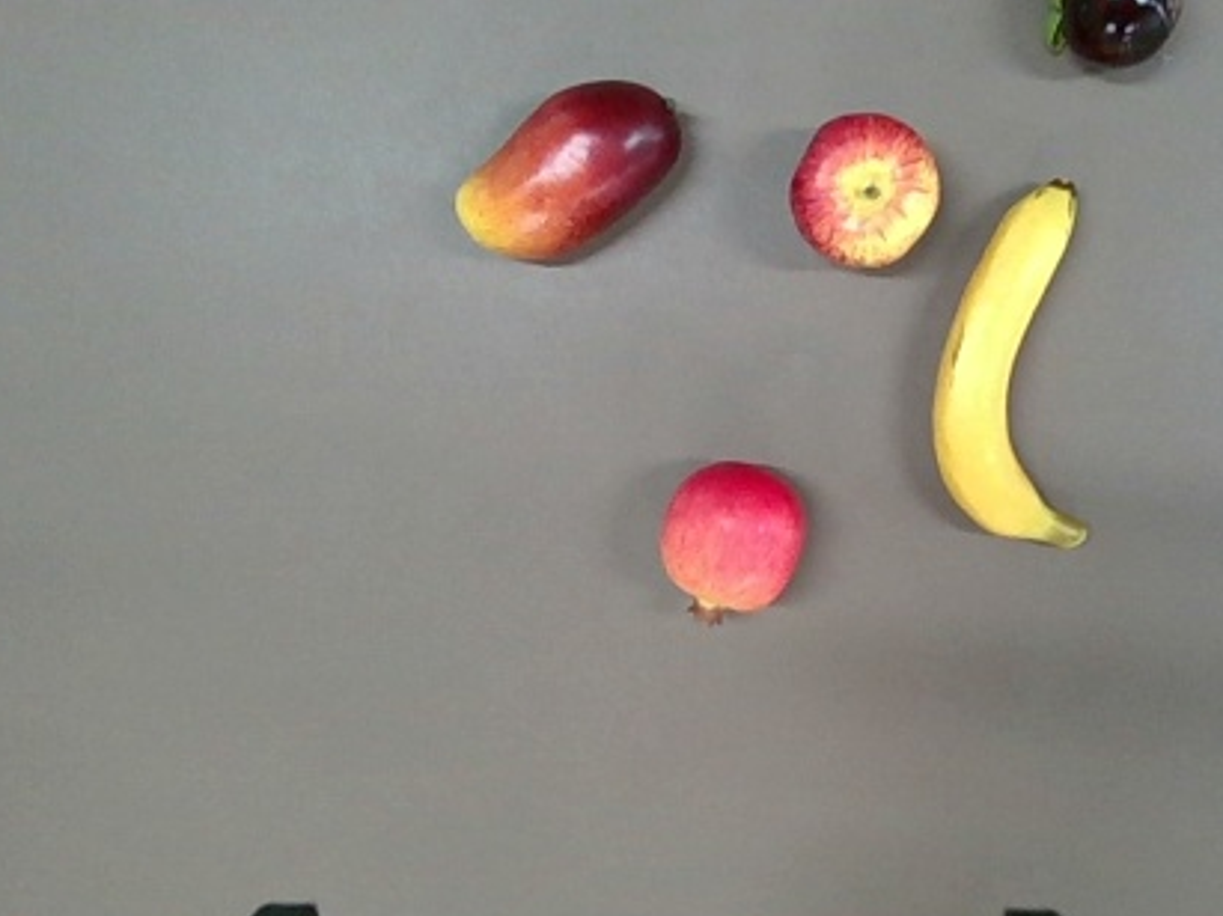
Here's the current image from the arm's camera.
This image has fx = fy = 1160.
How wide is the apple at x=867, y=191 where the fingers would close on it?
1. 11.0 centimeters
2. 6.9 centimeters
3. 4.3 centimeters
2
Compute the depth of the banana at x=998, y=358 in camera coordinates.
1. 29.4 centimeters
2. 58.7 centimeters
2
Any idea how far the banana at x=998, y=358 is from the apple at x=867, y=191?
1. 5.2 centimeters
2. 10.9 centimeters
2
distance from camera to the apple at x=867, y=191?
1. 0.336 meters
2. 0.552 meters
2
